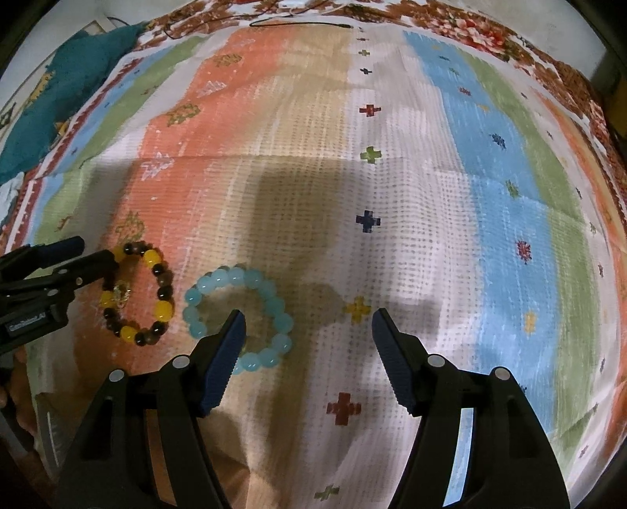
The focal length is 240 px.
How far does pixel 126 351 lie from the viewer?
125mm

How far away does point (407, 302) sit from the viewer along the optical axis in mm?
135

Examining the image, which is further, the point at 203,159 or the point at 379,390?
the point at 203,159

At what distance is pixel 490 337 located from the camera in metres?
0.123

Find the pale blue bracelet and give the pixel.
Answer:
(275,306)

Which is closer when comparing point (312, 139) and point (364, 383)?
point (364, 383)

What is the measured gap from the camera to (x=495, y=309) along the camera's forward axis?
128 mm

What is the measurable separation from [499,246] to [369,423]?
154 mm

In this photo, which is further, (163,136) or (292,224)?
(163,136)

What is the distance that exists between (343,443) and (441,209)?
16.5cm

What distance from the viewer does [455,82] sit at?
225 mm

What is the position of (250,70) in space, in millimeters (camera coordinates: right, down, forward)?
(-79, -238, 233)

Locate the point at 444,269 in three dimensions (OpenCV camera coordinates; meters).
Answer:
(0.085, 0.008, 0.139)

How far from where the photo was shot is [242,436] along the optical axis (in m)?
0.110

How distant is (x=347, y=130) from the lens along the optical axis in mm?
181

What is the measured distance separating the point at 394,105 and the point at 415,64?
14.7 cm

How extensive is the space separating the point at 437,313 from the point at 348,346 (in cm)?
5.8

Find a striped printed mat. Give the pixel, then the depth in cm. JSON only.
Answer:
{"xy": [392, 176], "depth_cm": 16.3}

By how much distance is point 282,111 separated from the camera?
193mm
